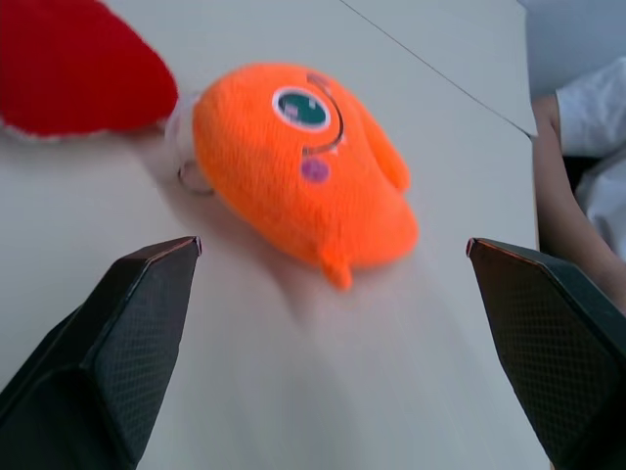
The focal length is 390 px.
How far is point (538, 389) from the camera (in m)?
0.072
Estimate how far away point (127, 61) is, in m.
0.155
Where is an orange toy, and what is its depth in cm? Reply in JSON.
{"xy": [292, 166], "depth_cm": 13.7}
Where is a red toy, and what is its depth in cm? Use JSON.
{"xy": [68, 59], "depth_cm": 14.1}
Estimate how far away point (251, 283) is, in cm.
16.4
